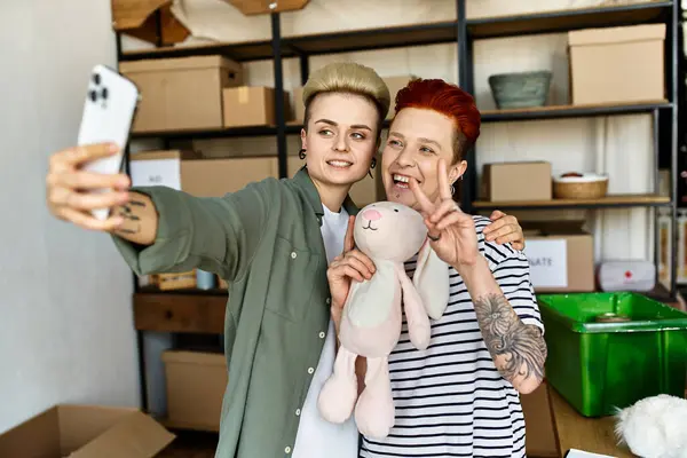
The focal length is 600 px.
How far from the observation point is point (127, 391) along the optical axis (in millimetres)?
3031

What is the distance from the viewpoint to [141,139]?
3.25 metres

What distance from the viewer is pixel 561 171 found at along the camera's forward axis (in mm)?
2959

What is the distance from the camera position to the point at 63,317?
2.52 meters

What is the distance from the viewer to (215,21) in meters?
3.26

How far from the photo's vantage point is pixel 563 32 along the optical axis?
289 cm

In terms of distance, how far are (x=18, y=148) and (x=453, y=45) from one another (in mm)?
2023

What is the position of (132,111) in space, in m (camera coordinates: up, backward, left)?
(0.14, -0.70, 0.24)

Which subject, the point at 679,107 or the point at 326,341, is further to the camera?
the point at 679,107

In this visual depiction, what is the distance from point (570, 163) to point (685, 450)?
6.59 ft

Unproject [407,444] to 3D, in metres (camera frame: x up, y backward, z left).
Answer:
(-0.41, -1.15, -0.12)

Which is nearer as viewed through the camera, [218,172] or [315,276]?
[315,276]

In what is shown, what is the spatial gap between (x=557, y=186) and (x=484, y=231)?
5.38ft

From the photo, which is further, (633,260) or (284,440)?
(633,260)

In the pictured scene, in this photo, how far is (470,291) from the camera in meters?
1.05

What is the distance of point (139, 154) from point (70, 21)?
2.18 ft

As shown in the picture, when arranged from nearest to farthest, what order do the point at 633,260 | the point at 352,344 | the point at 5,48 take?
the point at 352,344 < the point at 5,48 < the point at 633,260

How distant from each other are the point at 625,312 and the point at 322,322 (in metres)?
1.03

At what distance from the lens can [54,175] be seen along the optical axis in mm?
662

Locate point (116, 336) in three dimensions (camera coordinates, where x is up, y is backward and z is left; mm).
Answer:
(-520, -2936, 1104)

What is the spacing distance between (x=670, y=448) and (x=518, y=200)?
154 centimetres

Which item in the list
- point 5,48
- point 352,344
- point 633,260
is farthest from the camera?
point 633,260

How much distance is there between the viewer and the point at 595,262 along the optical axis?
2.91m
